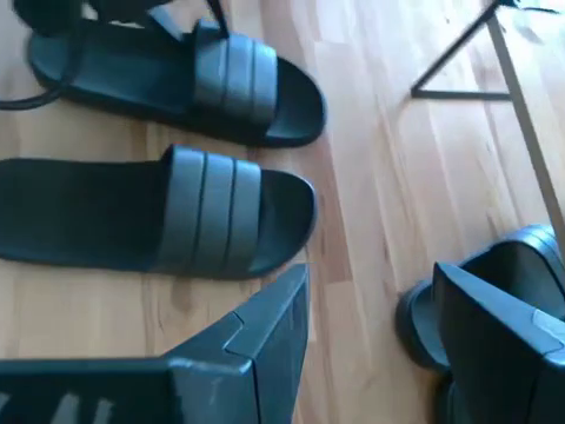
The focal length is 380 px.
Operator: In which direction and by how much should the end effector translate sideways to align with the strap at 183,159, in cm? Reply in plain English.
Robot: Centering the tool tip on the strap at 183,159 calls for a sideways translation of 12.7 cm to the left.
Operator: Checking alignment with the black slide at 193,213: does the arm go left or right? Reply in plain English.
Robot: Horizontally, the black slide at 193,213 is offset from the gripper to the left.
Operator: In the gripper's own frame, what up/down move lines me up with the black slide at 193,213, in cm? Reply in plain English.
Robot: The gripper's vertical error to the black slide at 193,213, expressed in its own frame, is 4.2 cm down.
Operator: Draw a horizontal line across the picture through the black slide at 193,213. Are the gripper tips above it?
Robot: No.
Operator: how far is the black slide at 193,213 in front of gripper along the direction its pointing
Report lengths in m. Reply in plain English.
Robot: Along the gripper's pointing direction, the black slide at 193,213 lies ahead of the fingertips by 0.163 m.
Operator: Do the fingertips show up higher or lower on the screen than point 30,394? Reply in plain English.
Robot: In the photo, the fingertips appear higher than point 30,394.
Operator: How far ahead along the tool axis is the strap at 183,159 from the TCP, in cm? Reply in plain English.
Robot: Along the gripper's pointing direction, the strap at 183,159 lies ahead of the fingertips by 18.2 cm.
